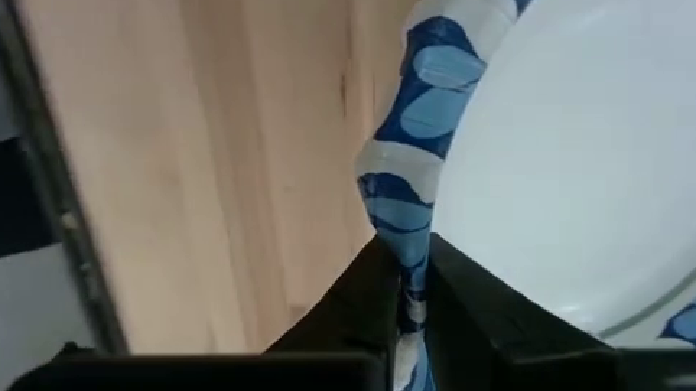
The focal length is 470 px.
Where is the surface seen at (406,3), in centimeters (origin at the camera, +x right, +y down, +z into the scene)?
(2.4, -7.7, 18.4)

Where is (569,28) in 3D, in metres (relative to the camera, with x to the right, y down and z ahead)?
(0.062, -0.047, 0.126)

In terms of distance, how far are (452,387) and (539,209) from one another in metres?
0.080

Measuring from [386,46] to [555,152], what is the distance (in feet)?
0.280

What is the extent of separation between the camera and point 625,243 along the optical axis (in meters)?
0.158

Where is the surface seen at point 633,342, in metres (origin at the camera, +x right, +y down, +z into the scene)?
(0.096, 0.050, 0.154)

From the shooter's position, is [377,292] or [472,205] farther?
[472,205]

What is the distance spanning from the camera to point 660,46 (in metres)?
0.138

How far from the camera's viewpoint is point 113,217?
24.5cm

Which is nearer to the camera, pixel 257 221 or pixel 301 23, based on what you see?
pixel 301 23

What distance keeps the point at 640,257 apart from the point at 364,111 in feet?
0.395

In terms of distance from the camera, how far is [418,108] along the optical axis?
0.258ft

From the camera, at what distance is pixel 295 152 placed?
0.217 meters

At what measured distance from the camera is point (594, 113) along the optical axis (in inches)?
5.57

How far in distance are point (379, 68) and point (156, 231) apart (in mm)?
141

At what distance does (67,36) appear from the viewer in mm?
208

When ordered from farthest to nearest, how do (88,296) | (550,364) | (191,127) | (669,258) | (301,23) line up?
1. (88,296)
2. (191,127)
3. (301,23)
4. (669,258)
5. (550,364)

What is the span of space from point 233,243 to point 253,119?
6.7cm

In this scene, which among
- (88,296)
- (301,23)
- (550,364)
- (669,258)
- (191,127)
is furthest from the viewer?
(88,296)

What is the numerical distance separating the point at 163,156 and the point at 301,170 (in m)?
0.066

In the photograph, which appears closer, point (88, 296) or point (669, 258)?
point (669, 258)

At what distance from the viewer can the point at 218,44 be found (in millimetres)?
201

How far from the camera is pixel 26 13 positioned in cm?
20.6
